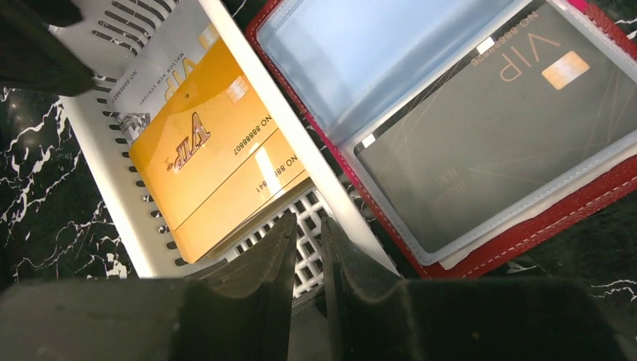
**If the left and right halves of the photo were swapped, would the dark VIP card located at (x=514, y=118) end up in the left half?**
yes

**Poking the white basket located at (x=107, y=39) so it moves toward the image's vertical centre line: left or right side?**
left

